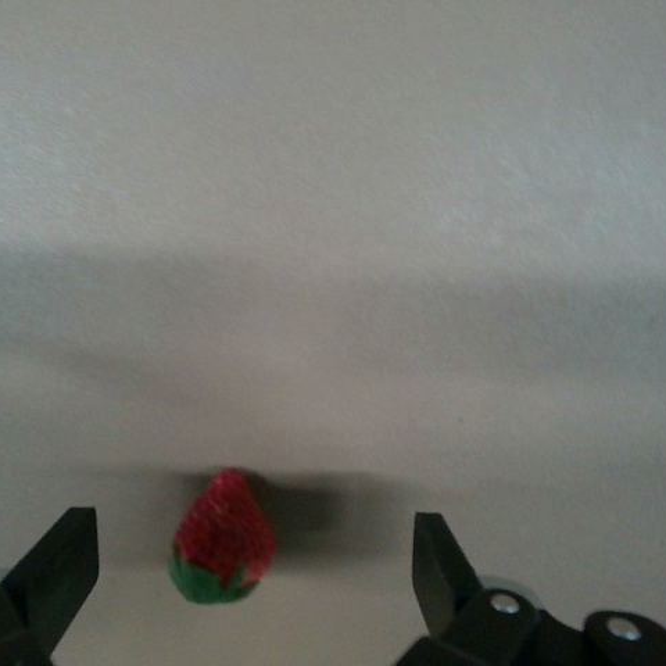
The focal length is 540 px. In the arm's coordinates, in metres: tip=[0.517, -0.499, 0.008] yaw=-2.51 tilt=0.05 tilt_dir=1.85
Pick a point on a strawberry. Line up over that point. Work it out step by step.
Strawberry: at (225, 544)
Going straight down, the gripper lands at: (256, 542)
Error right in the picture ≈ -0.008 m
Error up in the picture ≈ 0.004 m
Picture right, in the arm's axes = (cos(yaw), sin(yaw)) = (cos(-2.51), sin(-2.51)) = (-0.807, -0.590)
Picture up, in the arm's axes = (-sin(yaw), cos(yaw)) = (0.590, -0.807)
Move = error right * picture right + error up * picture up = -0.008 * (-0.807, -0.590) + 0.004 * (0.590, -0.807) = (0.009, 0.001) m
Goal = tip + move = (0.517, -0.499) + (0.009, 0.001) = (0.526, -0.498) m
Distance to move = sqrt(0.009^2 + 0.001^2) = 0.009 m
Already lined up (within 0.02 m)? 0.009 < 0.02, so yes
